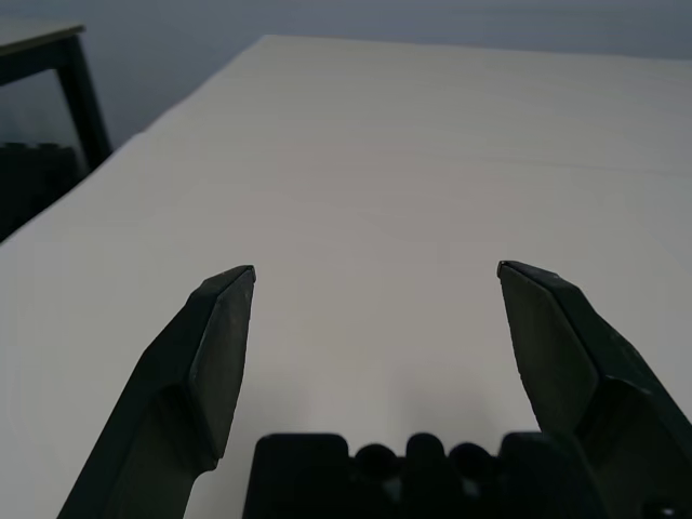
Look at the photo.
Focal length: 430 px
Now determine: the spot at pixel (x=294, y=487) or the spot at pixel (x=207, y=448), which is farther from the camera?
the spot at pixel (x=207, y=448)
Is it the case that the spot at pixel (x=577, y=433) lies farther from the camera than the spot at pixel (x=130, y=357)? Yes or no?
no
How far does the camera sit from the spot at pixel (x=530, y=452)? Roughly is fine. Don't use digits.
six centimetres
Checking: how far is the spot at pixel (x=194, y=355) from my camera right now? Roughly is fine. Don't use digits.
eight centimetres
